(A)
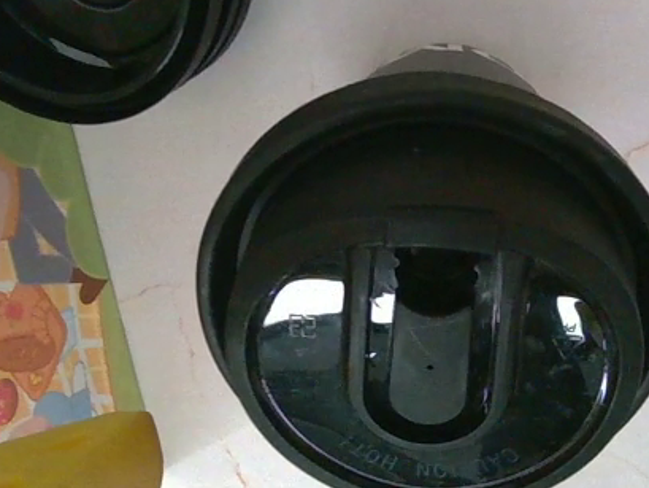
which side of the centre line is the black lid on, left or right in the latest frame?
right
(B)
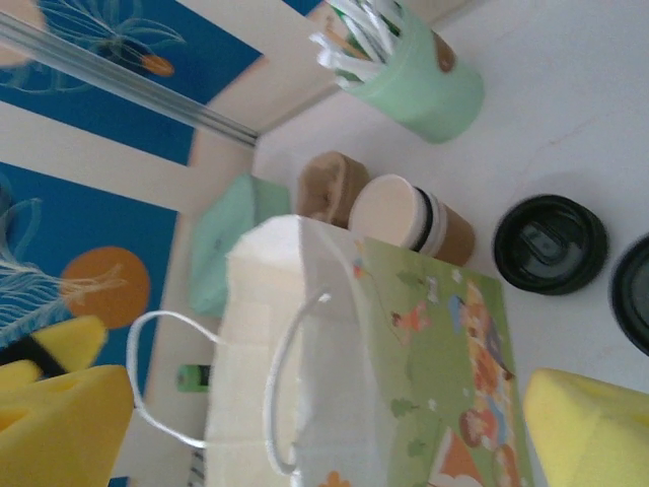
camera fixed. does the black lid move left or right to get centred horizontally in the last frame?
left
